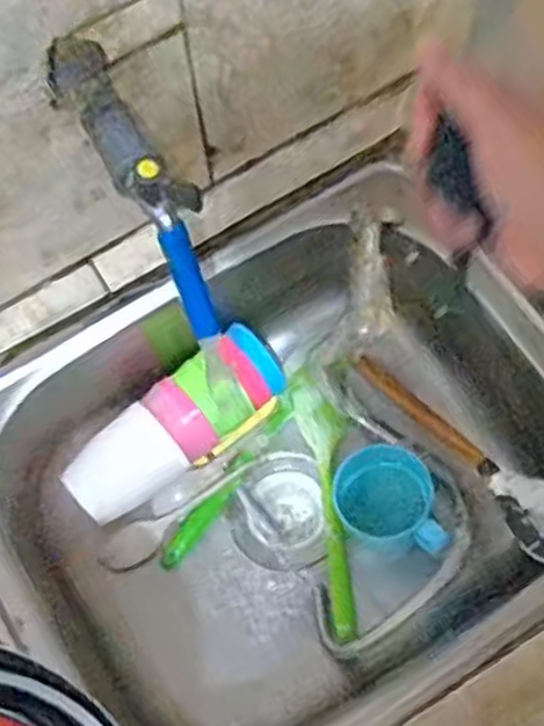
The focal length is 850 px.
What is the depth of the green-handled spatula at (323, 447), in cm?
76.5
